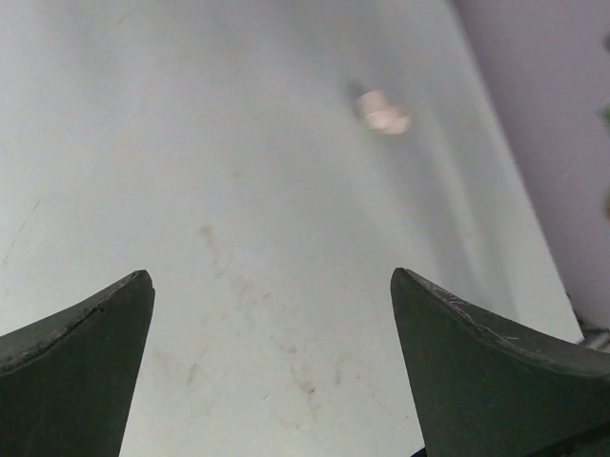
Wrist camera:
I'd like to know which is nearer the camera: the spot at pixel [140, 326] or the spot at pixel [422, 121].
The spot at pixel [140, 326]
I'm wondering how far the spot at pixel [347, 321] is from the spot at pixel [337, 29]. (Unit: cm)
40.2 centimeters
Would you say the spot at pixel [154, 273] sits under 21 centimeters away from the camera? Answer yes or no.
No
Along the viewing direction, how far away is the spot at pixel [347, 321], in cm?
43.5 centimeters
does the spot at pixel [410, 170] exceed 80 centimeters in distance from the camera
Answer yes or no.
No
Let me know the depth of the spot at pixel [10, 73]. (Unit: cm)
31.4 centimeters
